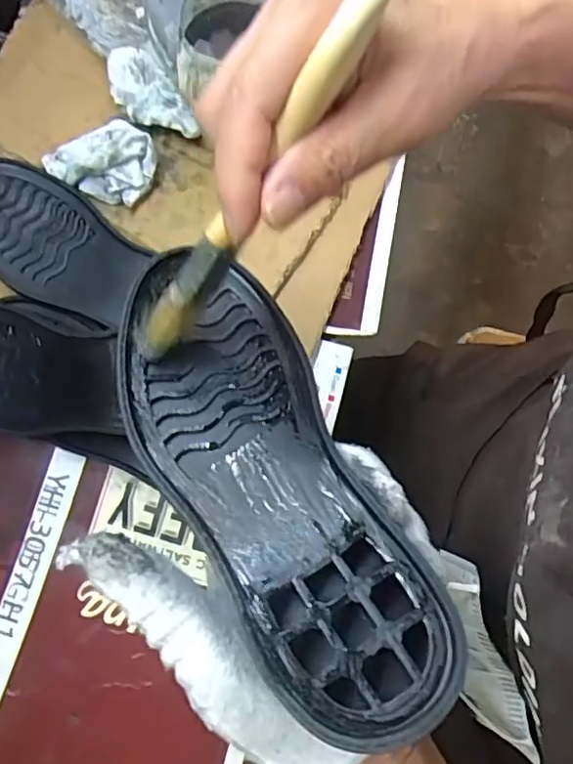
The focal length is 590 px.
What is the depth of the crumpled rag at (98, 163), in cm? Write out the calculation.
Edge pixels: (62, 145), (149, 192)
True span: about 6.6 cm
Span in the image = sqrt((149 - 62)^2 + (192 - 145)^2) = 99 px
Distance = focal length * true span / span in the image = 590 * 6.6 / 99 = 39.3 cm
